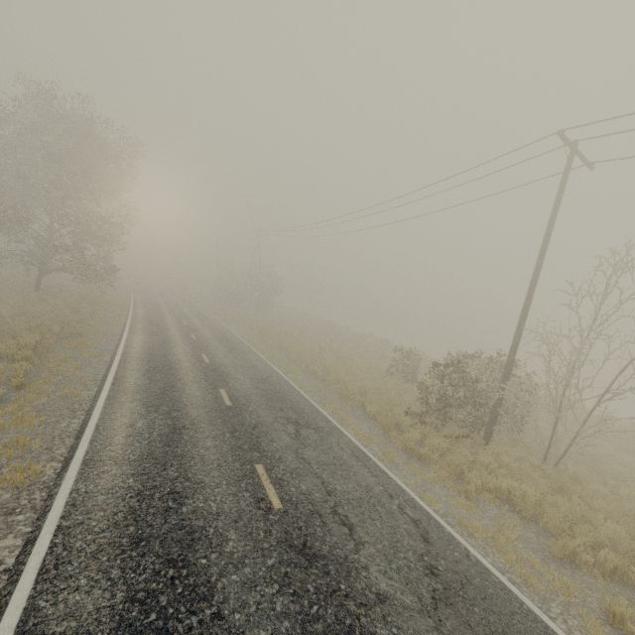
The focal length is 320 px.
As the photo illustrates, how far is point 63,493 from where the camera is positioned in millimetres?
5594

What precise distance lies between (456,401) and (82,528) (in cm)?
1289

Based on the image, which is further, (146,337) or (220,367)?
(146,337)

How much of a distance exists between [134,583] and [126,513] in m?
1.40

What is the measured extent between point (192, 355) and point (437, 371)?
11421 millimetres

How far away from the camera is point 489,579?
5695 mm

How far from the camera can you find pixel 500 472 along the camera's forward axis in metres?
10.5

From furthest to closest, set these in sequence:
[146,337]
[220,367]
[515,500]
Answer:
[146,337] → [220,367] → [515,500]

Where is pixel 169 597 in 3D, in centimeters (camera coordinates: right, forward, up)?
(-194, 415, -366)

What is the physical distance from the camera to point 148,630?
12.3 feet

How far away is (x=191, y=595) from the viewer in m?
4.23

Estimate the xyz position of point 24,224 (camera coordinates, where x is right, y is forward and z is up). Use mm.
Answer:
(-19306, 20906, 6109)

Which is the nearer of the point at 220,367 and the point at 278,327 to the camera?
the point at 220,367

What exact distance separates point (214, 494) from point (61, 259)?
22.8 metres

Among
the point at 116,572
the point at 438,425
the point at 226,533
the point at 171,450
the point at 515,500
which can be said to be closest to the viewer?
the point at 116,572

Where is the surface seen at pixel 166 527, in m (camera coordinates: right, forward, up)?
(-2.50, 5.24, -3.46)

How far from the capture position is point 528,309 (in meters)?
12.3

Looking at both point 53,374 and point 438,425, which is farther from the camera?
point 438,425

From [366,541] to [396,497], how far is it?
6.48ft

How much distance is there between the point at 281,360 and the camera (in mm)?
19906

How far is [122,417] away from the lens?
8539 mm

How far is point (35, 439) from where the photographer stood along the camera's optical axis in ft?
23.5
